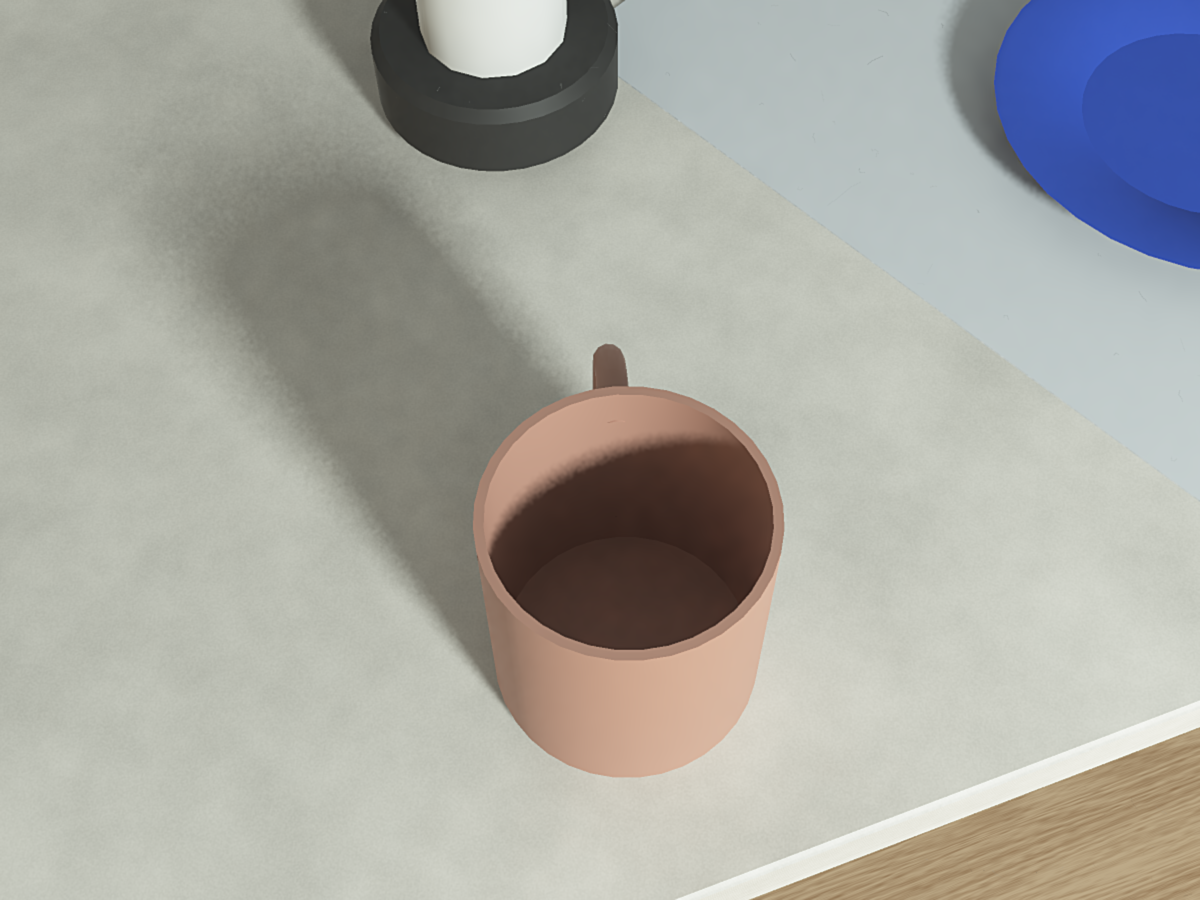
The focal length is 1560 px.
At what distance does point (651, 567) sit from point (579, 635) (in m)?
0.035

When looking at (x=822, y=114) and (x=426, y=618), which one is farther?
(x=822, y=114)

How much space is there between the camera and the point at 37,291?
59.9 cm

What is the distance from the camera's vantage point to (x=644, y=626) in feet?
1.707

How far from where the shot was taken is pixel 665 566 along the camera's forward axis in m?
0.532

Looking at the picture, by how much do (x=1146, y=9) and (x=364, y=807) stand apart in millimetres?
458

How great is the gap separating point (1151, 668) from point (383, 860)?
0.846 ft

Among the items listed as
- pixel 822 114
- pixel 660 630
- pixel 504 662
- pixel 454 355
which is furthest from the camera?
pixel 822 114

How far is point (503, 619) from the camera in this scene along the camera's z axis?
1.432ft

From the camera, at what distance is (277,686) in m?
0.515

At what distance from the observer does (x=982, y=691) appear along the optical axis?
0.512 meters

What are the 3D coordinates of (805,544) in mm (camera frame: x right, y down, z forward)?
(71, 33, 540)

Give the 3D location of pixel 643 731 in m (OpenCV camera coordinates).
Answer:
(0.013, 0.084, 0.463)

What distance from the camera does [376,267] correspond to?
60.3 cm

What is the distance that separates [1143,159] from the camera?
62.2cm

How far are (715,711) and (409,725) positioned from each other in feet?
0.340

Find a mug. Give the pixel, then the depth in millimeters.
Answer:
[627, 568], 532 millimeters

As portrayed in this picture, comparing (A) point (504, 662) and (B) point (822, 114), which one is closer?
(A) point (504, 662)
